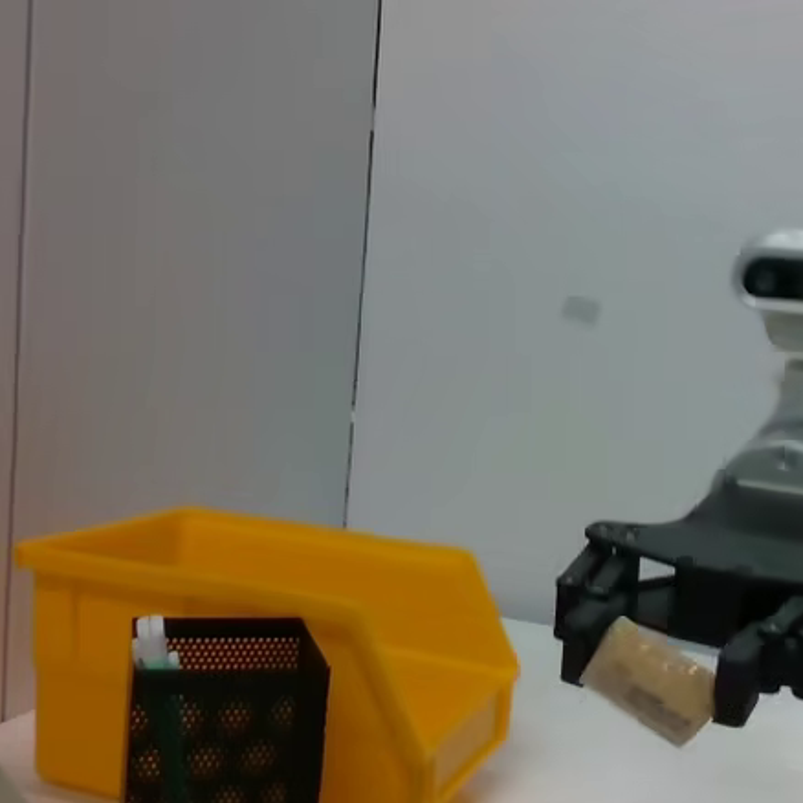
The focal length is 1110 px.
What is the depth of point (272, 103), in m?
0.824
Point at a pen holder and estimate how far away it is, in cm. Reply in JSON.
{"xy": [224, 747], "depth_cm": 41.5}
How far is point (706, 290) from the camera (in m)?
0.897
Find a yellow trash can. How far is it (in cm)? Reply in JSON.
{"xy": [400, 615], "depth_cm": 61.4}
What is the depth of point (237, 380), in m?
0.821
